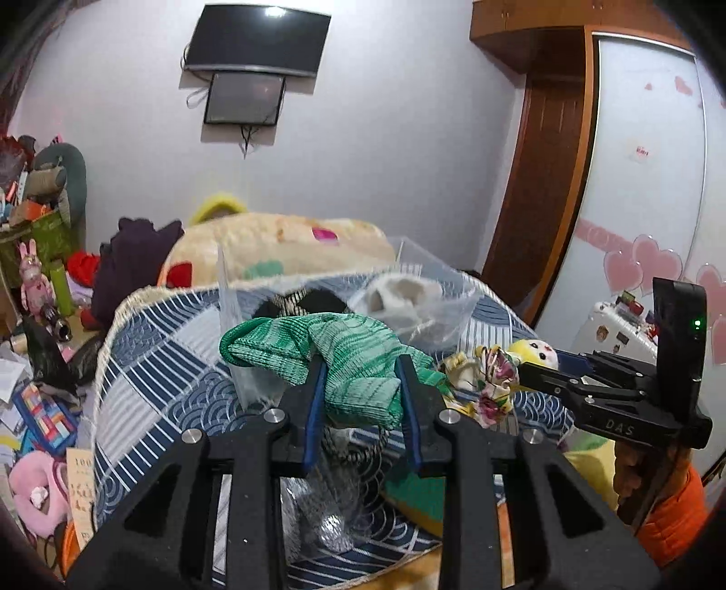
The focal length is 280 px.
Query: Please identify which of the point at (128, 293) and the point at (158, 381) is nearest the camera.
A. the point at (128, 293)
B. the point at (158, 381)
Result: B.
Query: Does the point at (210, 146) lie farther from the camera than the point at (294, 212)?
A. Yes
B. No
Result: B.
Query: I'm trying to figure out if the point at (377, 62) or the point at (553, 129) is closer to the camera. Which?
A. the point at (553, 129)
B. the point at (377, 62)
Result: B.
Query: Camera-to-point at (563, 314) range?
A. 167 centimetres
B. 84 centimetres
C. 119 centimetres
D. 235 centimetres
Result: C.
